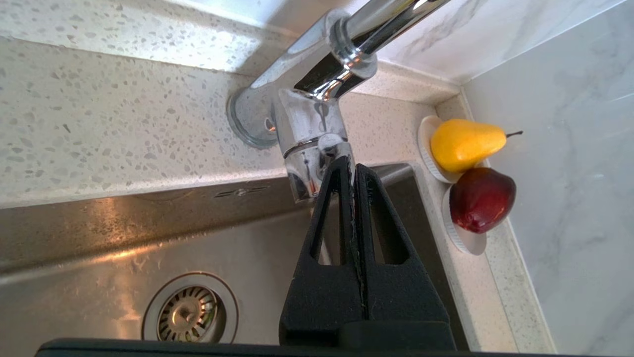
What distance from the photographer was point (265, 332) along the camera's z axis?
420 mm

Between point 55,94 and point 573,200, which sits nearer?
point 55,94

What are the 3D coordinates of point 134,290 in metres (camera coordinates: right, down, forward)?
(-0.193, 0.113, 0.339)

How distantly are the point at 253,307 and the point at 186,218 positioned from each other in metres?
0.175

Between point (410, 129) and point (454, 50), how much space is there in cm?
10.7

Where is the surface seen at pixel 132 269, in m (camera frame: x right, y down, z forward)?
(-0.197, 0.092, 0.342)

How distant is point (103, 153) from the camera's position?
175mm

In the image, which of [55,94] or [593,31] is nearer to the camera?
[55,94]

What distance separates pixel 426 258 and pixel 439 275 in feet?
0.085

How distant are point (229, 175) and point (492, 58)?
0.399 meters

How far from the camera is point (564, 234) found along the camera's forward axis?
1.391 ft

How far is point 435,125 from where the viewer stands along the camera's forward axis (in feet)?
1.536

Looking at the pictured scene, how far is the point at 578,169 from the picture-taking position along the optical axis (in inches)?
16.08

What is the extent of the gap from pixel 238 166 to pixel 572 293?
464mm

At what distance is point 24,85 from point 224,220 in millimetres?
270

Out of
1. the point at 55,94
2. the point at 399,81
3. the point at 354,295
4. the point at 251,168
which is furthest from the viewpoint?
the point at 399,81

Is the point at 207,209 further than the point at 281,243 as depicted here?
No

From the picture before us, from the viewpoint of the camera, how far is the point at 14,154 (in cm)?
15.0

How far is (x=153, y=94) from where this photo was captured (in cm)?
20.4

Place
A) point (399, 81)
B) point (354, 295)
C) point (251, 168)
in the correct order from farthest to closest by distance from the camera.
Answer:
point (399, 81) → point (251, 168) → point (354, 295)

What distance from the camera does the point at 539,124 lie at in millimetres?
434

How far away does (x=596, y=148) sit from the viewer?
1.296 feet

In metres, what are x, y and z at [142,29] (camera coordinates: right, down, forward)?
(-0.100, -0.088, 0.183)
